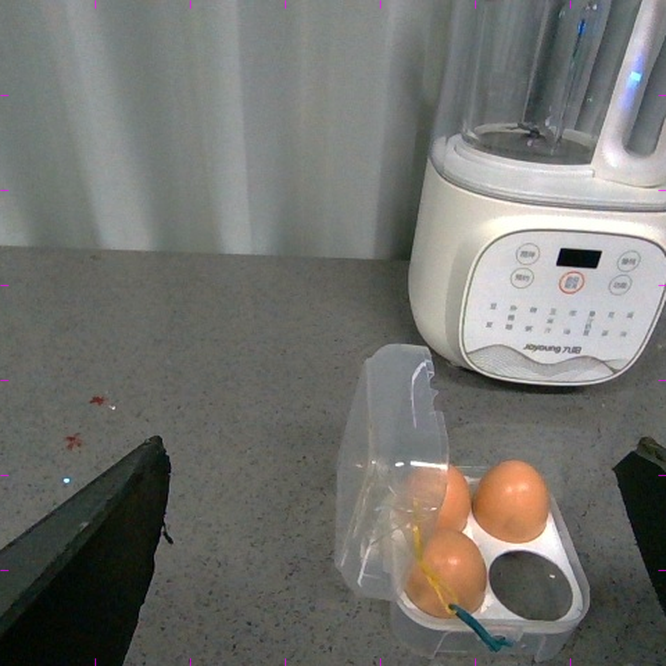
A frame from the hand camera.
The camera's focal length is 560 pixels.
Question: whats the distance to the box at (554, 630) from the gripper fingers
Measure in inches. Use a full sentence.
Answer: Measured from the fingertips, the box at (554, 630) is 8.8 in away.

